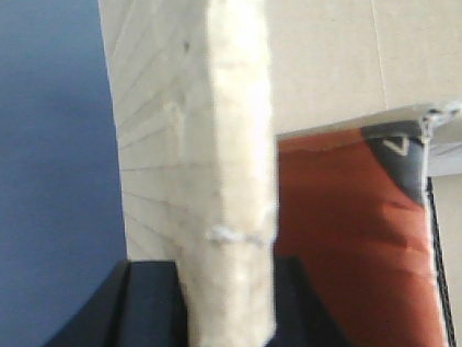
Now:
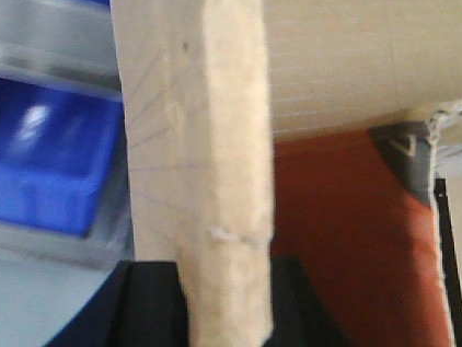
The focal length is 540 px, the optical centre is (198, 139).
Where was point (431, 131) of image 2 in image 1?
[424, 131]
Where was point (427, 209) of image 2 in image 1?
[420, 208]
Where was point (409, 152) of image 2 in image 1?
[402, 151]
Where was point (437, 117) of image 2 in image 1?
[429, 117]
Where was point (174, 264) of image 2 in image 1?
on the gripper
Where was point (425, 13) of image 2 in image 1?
[412, 12]
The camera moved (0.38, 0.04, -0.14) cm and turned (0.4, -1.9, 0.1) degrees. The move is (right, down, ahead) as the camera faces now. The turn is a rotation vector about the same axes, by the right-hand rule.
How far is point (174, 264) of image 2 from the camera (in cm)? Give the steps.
Match in image 1: it moves with the camera, so can't triangulate
Depth by eye ≈ 10.5 cm
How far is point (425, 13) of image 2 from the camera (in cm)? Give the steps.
Match in image 1: (412, 12)
Lens distortion: small
Corrected for the turn = (412, 12) rotated by (-0.4, 1.9, -0.1) degrees = (432, 14)
Parallax in x = 432 - 425 = 7 px, too small to triangulate
Depth by eye ≈ 30.8 cm
